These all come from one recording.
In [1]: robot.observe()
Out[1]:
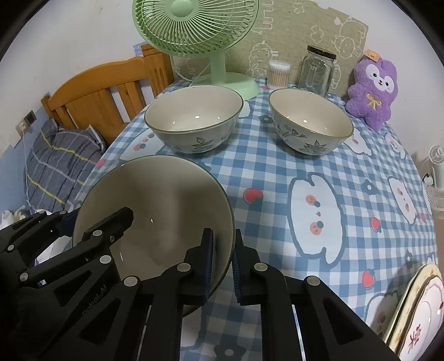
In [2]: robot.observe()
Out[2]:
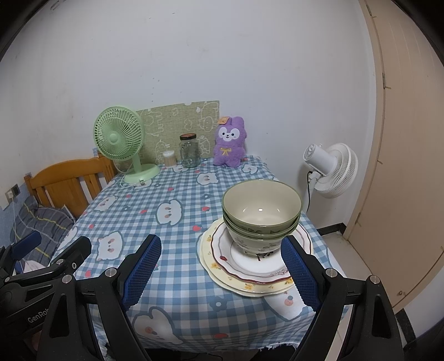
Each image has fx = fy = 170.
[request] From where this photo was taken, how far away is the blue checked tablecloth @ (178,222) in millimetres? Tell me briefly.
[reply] The depth is 420 millimeters.
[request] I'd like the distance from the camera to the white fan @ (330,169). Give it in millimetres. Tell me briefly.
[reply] Roughly 678 millimeters from the viewpoint.
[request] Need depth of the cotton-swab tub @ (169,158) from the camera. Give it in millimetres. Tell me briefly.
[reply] I'd say 719 millimeters.
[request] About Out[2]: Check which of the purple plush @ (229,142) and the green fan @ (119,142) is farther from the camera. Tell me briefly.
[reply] The purple plush is more distant.
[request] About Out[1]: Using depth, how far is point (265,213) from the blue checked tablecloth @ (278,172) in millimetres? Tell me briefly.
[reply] Around 63 millimeters.
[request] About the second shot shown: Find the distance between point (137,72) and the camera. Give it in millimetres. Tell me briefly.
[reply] Its depth is about 566 millimeters.
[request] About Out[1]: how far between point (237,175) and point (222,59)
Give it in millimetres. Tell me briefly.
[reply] Straight line: 276 millimeters.
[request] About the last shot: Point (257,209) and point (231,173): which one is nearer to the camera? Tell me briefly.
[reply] point (257,209)
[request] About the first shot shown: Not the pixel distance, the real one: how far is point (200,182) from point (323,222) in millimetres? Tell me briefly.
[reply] Around 147 millimeters.
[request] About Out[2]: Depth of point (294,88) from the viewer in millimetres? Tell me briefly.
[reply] Approximately 675 millimeters.
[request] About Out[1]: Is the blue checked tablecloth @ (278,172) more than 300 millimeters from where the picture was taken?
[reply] No
